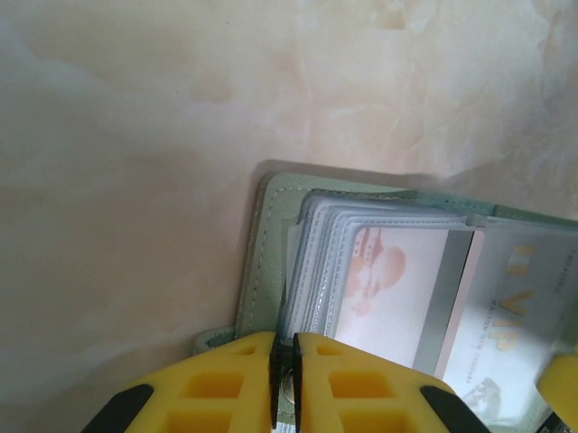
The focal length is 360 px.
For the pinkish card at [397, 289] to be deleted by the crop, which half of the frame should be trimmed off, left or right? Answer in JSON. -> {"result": "right"}
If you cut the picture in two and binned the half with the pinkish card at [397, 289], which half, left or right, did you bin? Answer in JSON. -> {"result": "right"}
